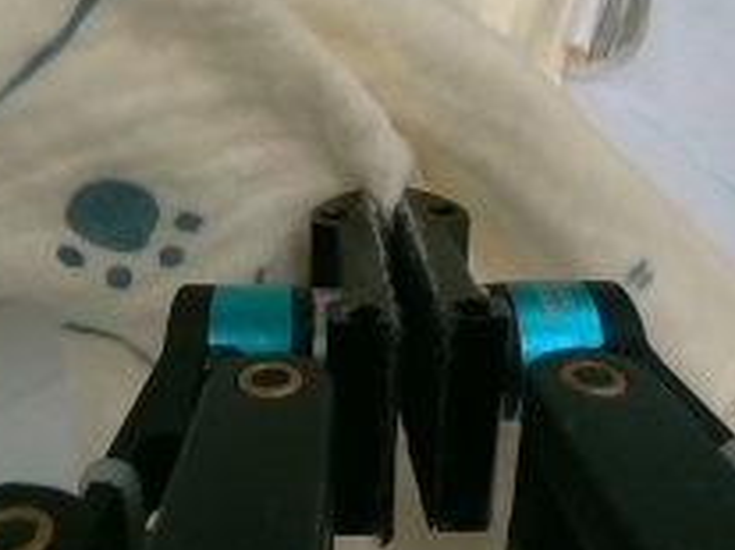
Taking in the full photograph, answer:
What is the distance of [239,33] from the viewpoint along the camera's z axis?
131 millimetres

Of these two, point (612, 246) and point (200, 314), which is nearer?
point (200, 314)

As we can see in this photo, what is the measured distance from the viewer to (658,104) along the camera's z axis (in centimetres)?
17.2

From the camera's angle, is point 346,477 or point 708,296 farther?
point 708,296

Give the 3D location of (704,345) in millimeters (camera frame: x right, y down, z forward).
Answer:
(54, 11, 131)

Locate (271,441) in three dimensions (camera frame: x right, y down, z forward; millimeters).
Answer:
(-8, 14, 64)

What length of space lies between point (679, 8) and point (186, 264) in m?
0.130

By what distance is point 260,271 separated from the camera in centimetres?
13.0

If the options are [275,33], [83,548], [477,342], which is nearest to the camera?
[83,548]

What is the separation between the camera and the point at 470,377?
8.0cm

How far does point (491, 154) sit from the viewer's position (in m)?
0.142

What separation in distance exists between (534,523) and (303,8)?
10.9 centimetres

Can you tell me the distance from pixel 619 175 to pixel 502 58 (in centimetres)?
3.0

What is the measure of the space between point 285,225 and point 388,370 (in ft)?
0.178

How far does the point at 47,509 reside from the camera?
57mm

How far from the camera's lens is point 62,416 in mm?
142

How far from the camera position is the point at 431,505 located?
8.6 cm

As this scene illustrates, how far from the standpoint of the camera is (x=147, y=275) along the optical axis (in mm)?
136

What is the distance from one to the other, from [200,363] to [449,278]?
0.093 feet

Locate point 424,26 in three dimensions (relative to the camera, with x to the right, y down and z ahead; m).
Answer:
(0.011, -0.047, 0.145)

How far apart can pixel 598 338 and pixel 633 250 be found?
5.7 centimetres

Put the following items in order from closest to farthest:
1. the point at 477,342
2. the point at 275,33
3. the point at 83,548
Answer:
the point at 83,548, the point at 477,342, the point at 275,33
